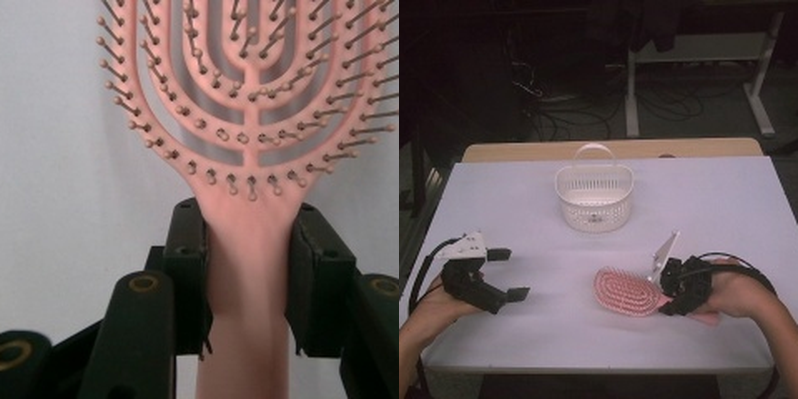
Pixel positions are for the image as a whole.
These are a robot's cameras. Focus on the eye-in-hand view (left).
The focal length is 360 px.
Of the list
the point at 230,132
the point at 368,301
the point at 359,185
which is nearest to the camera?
the point at 368,301

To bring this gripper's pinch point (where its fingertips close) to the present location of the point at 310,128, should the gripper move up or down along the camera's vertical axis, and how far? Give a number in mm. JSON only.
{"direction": "up", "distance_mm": 22}

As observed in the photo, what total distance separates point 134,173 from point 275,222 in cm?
6.1

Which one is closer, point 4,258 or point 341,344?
point 341,344

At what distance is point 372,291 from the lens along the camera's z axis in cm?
6.3

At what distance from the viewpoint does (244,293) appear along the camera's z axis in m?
0.082

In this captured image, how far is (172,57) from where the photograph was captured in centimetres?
8.0

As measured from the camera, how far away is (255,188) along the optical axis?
82 millimetres

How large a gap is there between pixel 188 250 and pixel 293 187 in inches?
1.16

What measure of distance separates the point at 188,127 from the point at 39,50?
0.269ft

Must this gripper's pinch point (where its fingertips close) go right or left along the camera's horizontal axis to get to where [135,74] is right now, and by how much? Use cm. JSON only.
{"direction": "left", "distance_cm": 2.6}

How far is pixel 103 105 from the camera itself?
5.02 inches

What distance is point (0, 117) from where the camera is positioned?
0.130 m

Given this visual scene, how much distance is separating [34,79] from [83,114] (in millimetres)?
22

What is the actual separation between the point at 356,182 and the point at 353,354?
0.231 feet

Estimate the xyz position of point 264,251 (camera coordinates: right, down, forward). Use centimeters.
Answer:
(1.5, 1.2, 8.2)

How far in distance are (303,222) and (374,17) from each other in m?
0.047

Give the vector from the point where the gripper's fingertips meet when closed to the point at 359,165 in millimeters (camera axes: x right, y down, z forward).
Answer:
(43, -18, 9)

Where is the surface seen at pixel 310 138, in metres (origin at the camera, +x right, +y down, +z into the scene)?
(0.026, -0.014, 0.085)

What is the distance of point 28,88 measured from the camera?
0.425ft

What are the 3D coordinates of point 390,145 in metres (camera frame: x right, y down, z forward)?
(0.065, -0.018, 0.121)

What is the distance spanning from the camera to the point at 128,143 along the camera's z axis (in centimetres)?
12.6

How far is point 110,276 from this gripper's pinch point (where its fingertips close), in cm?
4.8

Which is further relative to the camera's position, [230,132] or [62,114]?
[62,114]

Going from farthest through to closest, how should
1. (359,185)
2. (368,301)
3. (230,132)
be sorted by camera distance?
(359,185) > (230,132) > (368,301)

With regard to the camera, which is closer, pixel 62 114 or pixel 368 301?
pixel 368 301

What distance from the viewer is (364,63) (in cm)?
7.7
